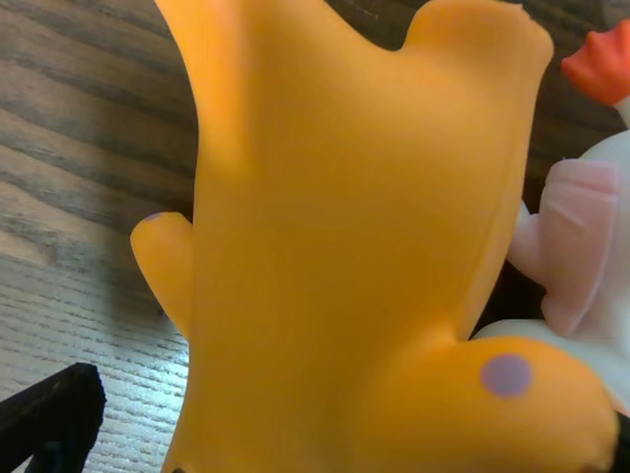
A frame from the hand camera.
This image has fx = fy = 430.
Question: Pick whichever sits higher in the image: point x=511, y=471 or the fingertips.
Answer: the fingertips

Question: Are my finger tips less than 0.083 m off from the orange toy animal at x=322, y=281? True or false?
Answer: true

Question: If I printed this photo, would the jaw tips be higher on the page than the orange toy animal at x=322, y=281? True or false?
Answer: false

